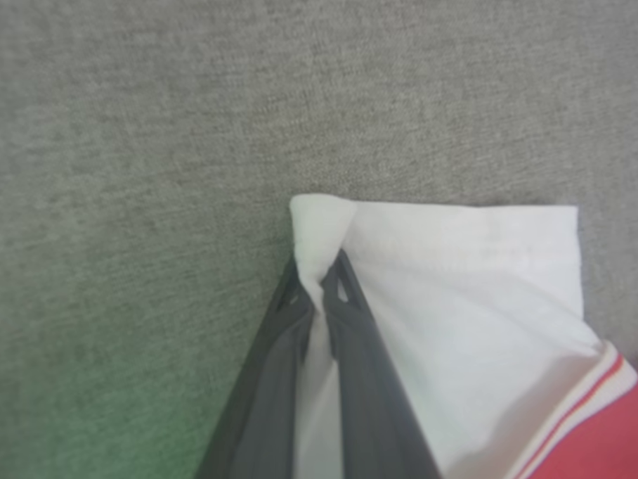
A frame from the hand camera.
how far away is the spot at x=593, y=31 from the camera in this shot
roughly 0.100 m
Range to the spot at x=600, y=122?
roughly 0.103 m
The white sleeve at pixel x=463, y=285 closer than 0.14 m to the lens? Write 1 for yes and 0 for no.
1
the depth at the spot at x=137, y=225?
roughly 0.080 m
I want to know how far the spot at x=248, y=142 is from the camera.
roughly 0.083 m
